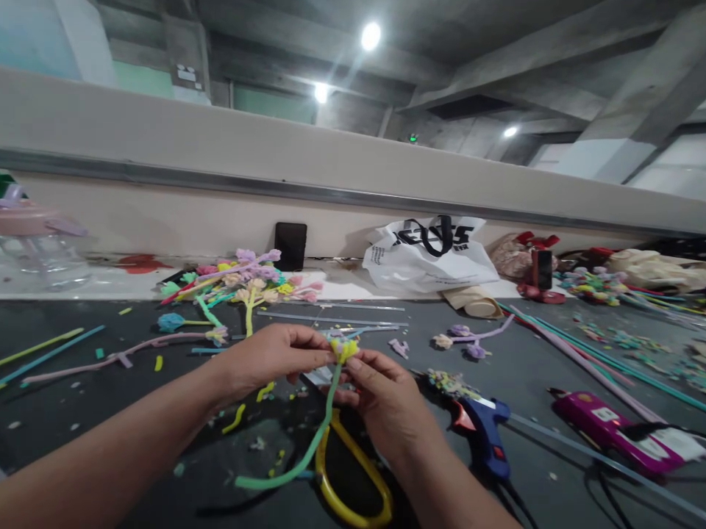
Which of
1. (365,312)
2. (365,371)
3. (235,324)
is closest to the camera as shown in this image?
(365,371)

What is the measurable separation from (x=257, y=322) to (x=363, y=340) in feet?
0.652

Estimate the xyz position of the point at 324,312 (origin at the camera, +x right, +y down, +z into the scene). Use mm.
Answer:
(-60, 131, 466)

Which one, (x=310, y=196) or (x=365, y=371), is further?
(x=310, y=196)

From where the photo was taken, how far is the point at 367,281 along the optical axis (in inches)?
24.63

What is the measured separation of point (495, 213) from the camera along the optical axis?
2.320 feet

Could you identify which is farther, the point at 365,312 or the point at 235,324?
the point at 365,312

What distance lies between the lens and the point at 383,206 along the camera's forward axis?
575 millimetres

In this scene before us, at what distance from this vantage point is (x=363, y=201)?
0.551m

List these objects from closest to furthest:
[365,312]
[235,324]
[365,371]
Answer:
[365,371]
[235,324]
[365,312]

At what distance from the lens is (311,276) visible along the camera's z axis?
0.585 m

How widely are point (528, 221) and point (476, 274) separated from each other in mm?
362

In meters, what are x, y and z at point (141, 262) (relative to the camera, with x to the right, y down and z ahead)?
(-0.501, -0.007, 0.485)

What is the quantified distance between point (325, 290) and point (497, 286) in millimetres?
555

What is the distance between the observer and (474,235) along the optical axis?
2.049 ft

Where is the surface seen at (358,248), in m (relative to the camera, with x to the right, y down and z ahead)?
(0.014, -0.061, 0.695)

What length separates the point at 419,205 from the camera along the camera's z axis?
605 millimetres

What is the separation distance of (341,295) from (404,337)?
0.581 feet

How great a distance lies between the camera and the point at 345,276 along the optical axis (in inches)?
24.61

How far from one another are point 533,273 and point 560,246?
1.396ft

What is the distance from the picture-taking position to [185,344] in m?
0.315

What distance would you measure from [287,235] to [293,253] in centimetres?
6.4
